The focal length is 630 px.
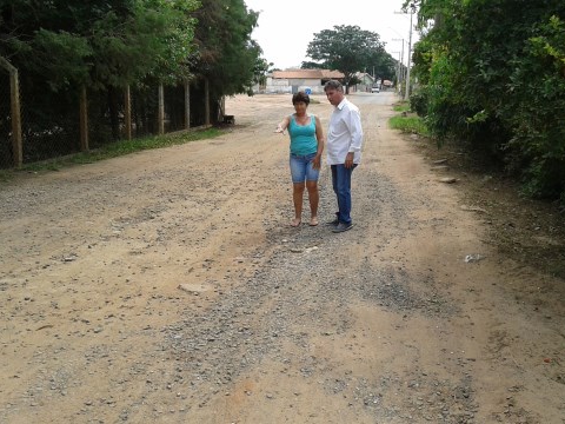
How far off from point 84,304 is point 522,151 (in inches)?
312

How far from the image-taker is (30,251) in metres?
6.60

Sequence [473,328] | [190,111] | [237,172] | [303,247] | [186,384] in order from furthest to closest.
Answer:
[190,111] → [237,172] → [303,247] → [473,328] → [186,384]

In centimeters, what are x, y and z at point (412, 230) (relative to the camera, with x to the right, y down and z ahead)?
(157, 22, 761)

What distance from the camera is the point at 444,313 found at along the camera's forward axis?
5017mm

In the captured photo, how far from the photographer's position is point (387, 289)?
218 inches

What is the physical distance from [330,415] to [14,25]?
35.8 feet

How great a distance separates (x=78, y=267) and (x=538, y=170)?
6.52m

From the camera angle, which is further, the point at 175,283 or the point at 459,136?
the point at 459,136

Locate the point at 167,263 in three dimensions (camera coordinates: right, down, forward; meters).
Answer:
(-1.12, 0.50, 6.26)

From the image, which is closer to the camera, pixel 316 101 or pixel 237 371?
pixel 237 371

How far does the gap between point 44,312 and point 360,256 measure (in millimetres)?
3058

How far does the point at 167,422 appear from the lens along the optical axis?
11.5 feet

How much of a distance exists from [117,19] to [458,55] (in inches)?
346

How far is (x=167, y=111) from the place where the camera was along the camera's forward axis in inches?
865

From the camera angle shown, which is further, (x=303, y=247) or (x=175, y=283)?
(x=303, y=247)

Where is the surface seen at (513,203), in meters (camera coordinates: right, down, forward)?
(3.53, -0.13, 9.53)

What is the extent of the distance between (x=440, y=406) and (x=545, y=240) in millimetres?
4198

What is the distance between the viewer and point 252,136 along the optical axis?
71.8 feet

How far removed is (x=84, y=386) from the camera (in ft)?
12.8

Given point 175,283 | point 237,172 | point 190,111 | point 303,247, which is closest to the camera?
point 175,283

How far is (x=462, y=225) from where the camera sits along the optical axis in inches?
310

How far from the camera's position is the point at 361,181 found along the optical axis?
1126cm
